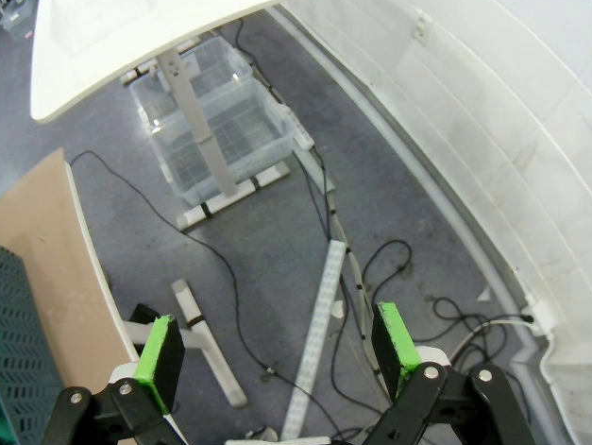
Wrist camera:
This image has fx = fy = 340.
measured depth of the spot at 448,338 ... 4 feet.
the spot at 140,85 camera depth ... 5 feet.
the spot at 95,347 → the spot at 140,85 length ... 5 feet.
camera range to the spot at 95,347 ... 1 foot.
the spot at 151,315 camera range ... 4 feet.
